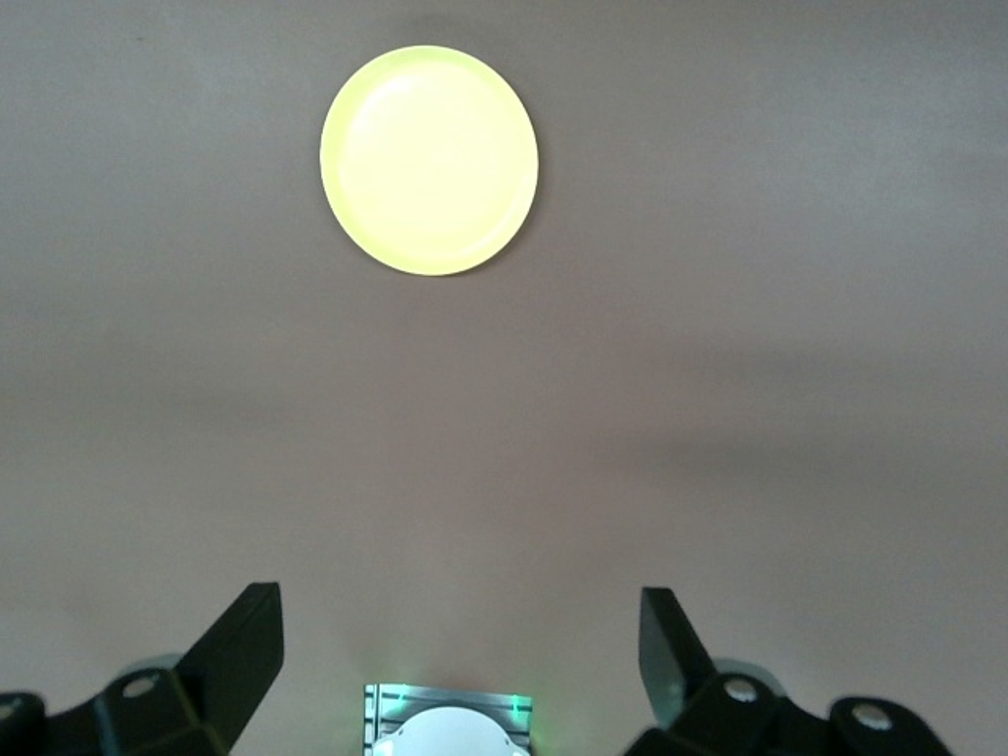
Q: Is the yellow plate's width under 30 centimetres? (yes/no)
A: yes
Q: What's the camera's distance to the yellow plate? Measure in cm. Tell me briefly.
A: About 52.7 centimetres from the camera.
